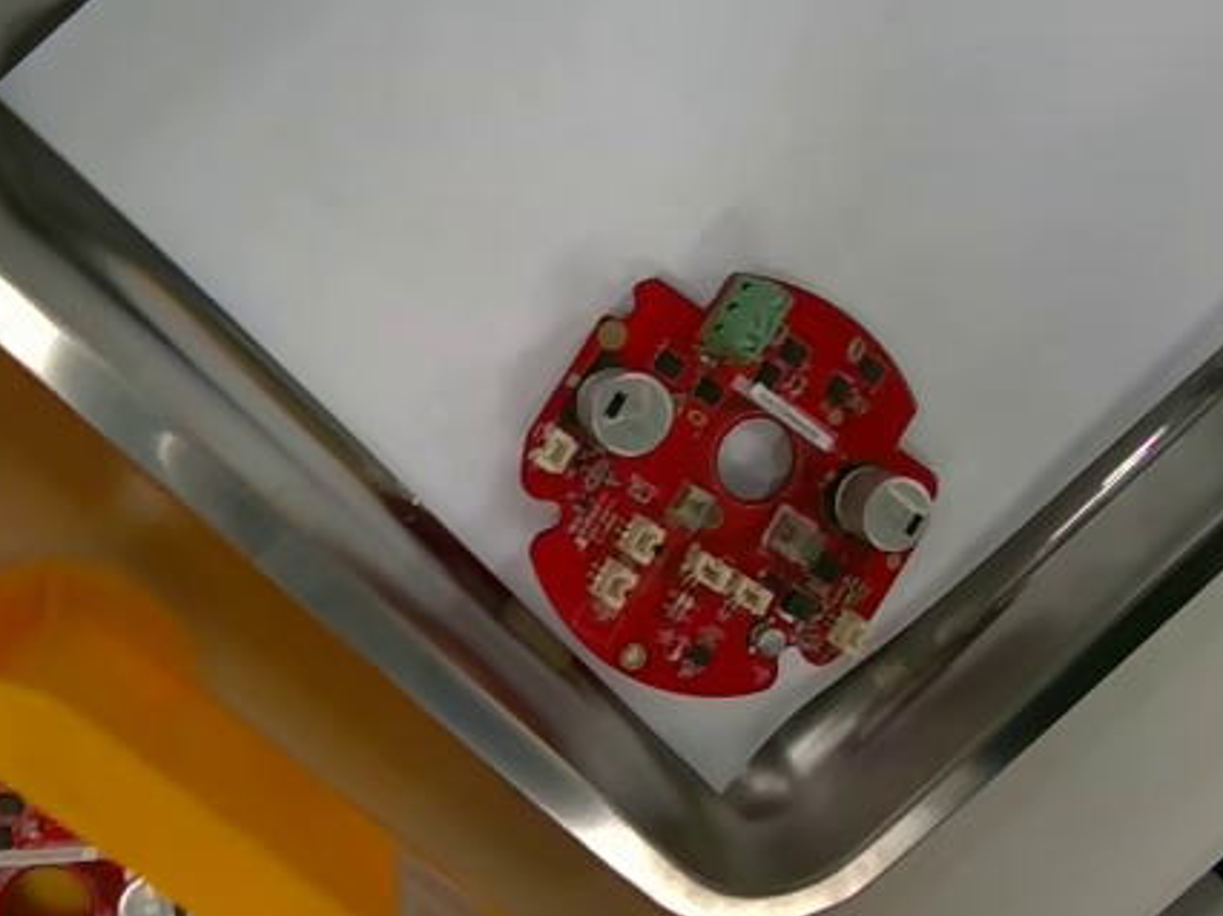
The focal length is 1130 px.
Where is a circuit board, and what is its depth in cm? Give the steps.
Location: (699, 498)
Edge pixels: (629, 675), (819, 295)
Span in pixels = sqrt((819 - 629)^2 + (675 - 295)^2) = 425 px
Physical span: about 9.1 cm
Distance from the camera = focal length * physical span / span in pixels = 1130 * 9.1 / 425 = 24.2 cm
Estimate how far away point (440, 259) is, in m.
0.225
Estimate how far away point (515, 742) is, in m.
0.230
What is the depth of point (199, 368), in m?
0.212
